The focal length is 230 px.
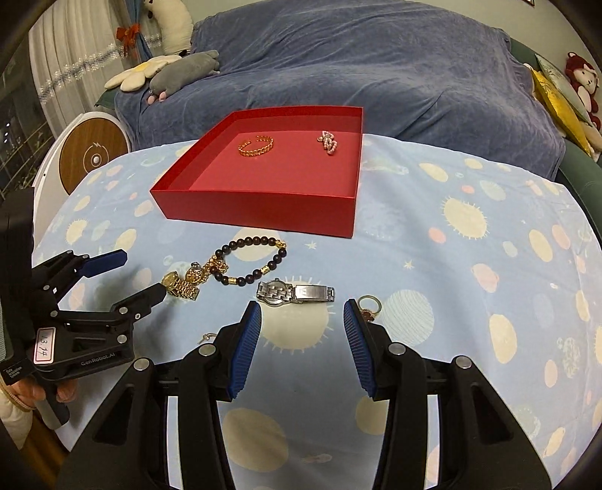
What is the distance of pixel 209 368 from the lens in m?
0.069

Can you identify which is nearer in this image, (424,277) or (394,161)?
(424,277)

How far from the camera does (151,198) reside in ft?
1.007

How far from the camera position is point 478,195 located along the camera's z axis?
24.7 cm

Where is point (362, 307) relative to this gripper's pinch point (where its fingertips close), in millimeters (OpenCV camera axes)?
(48, 14, 48)

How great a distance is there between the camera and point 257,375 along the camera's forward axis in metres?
0.149

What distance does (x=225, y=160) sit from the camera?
1.127 ft

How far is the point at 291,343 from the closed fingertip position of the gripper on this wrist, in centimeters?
5.2

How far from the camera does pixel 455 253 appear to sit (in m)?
0.196

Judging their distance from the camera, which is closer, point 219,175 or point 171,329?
point 171,329

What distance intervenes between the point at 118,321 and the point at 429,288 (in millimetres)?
245

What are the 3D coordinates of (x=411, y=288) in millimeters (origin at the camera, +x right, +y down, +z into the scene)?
(95, 38, 181)

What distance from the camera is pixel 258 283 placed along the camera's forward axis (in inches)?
7.93

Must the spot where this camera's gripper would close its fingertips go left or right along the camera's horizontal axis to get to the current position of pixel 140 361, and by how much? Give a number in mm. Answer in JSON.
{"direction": "left", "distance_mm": 62}

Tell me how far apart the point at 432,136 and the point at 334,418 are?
0.843 meters

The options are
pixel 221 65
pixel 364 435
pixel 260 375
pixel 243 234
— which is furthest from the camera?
pixel 221 65

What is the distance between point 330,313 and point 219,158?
1.019 feet

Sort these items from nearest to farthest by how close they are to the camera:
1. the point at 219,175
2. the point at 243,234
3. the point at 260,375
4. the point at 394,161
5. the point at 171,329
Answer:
the point at 260,375 → the point at 171,329 → the point at 243,234 → the point at 394,161 → the point at 219,175

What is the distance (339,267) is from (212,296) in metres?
0.118

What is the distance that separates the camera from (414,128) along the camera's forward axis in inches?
25.92

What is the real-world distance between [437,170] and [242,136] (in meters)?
0.342

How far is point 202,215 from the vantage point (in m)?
0.246

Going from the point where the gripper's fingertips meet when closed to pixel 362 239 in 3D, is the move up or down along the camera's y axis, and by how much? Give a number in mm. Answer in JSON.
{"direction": "up", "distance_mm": 41}

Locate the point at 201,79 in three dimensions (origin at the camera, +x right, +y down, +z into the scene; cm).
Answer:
(-55.3, -91.0, 95.0)

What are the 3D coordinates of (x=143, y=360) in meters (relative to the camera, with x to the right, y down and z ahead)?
(-0.060, 0.044, 0.064)

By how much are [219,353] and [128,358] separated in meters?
0.091

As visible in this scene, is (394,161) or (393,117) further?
(393,117)
